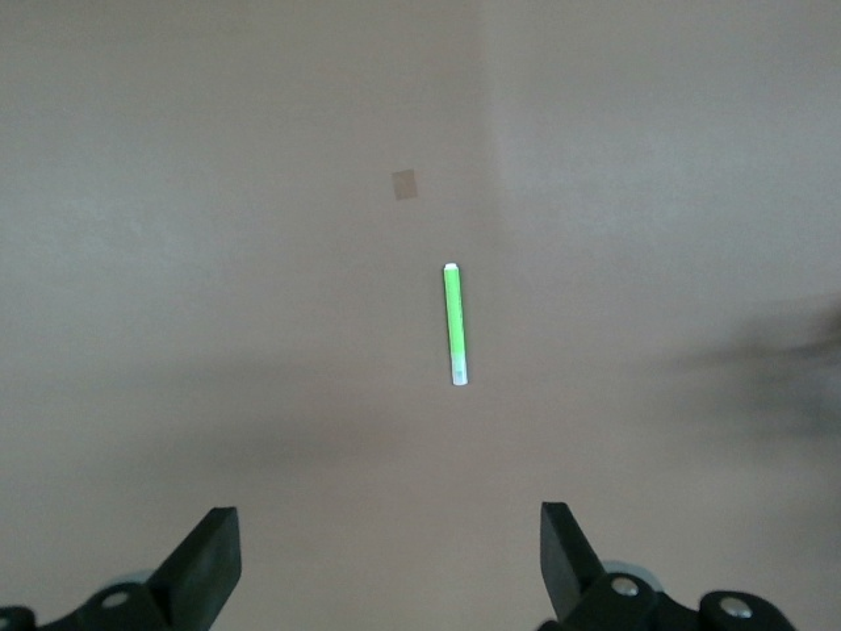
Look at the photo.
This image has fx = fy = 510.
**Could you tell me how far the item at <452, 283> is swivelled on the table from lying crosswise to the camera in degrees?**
85

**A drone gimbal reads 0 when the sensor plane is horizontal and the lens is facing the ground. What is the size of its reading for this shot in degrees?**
6

